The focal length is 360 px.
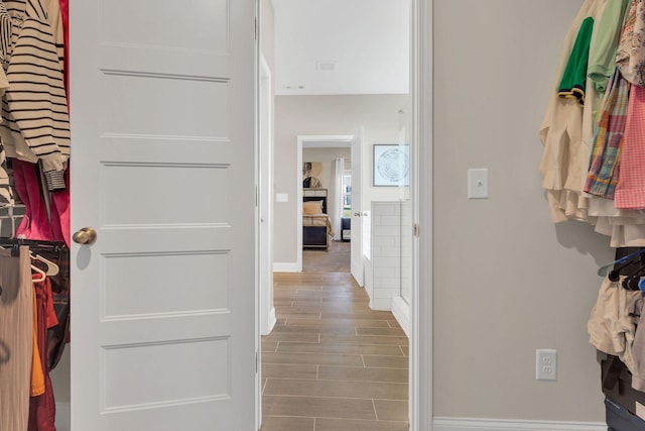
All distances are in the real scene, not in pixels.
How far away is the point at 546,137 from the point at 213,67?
1318 millimetres

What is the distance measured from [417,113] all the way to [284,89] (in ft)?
13.3

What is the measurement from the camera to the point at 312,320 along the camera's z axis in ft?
10.1

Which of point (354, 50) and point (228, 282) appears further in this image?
point (354, 50)

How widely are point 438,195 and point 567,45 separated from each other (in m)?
0.70

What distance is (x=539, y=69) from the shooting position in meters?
1.47

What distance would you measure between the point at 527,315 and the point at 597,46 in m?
1.00

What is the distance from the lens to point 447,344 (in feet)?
4.94

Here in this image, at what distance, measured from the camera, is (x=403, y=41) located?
12.3ft

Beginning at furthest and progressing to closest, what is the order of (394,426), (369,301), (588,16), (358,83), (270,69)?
(358,83), (369,301), (270,69), (394,426), (588,16)

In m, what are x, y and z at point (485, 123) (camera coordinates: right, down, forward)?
(0.67, -0.38, 1.49)

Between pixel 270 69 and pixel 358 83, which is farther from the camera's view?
pixel 358 83

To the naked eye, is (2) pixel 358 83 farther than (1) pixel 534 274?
Yes

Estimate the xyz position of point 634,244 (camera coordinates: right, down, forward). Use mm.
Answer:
(989, 93, 1154)

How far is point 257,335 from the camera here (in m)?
1.57

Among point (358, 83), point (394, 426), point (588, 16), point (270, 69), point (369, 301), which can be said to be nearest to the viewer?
point (588, 16)

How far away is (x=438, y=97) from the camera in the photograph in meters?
1.49

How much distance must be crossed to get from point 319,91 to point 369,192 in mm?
1658

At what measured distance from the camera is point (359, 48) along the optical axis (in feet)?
12.9

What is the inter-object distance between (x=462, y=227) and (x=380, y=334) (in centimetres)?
150

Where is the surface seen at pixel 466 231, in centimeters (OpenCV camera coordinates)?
(59, 7, 150)

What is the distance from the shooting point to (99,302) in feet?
4.45

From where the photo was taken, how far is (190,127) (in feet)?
4.66
